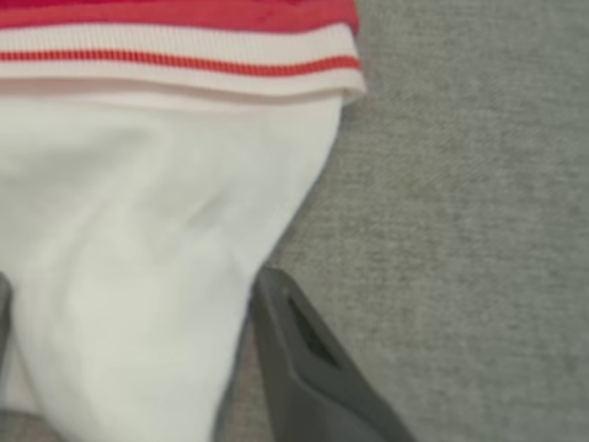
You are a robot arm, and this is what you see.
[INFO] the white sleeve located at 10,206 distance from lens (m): 0.093
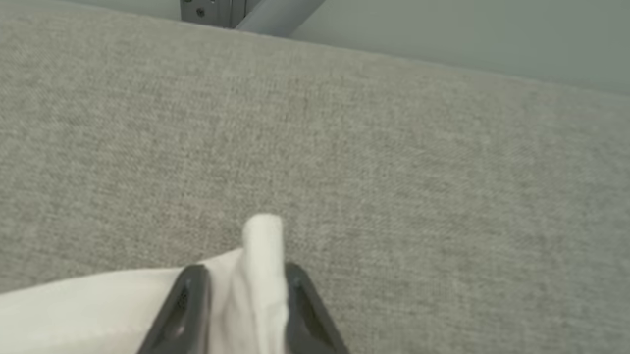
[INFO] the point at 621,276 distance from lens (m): 0.129
